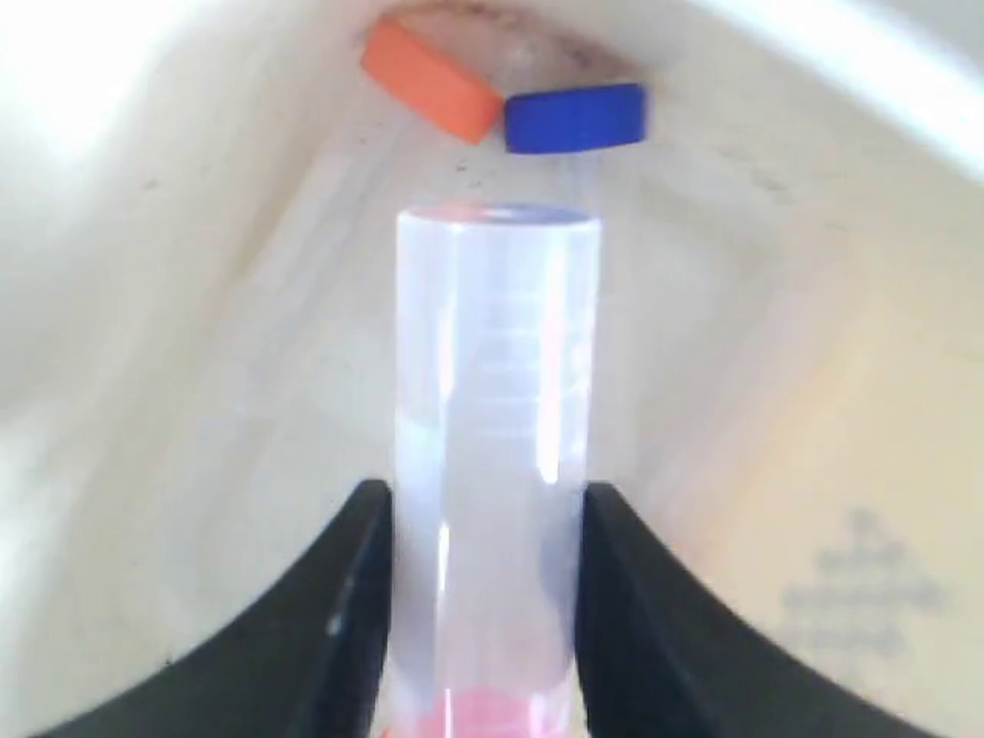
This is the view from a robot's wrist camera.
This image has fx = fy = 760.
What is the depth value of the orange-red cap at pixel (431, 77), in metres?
0.167 metres.
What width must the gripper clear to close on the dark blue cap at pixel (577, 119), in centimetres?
1.4 centimetres.
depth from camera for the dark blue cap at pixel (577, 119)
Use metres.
0.172 metres.
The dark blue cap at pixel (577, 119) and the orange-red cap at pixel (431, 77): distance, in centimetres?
3.4 centimetres.
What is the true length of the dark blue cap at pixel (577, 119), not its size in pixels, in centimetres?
3.4 centimetres.
